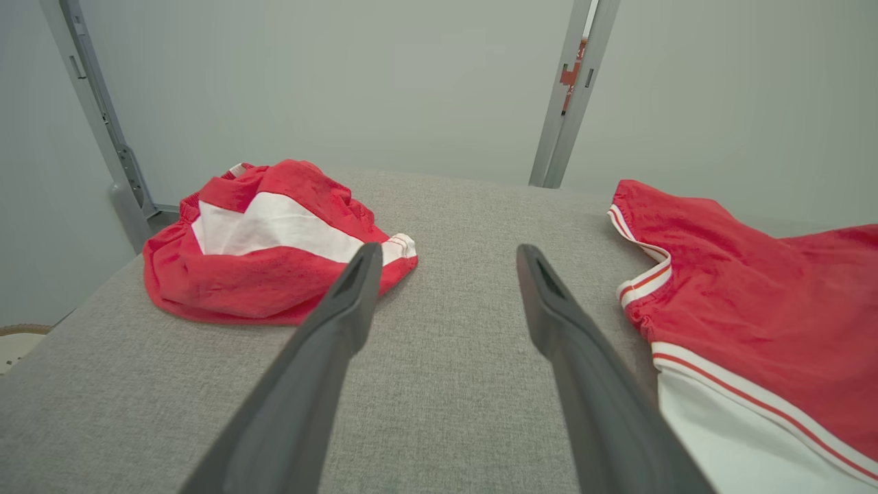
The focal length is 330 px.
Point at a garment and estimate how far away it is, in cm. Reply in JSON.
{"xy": [272, 228], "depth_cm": 20.7}
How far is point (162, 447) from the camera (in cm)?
16.7
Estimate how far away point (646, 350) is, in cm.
23.6
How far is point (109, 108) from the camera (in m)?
0.715
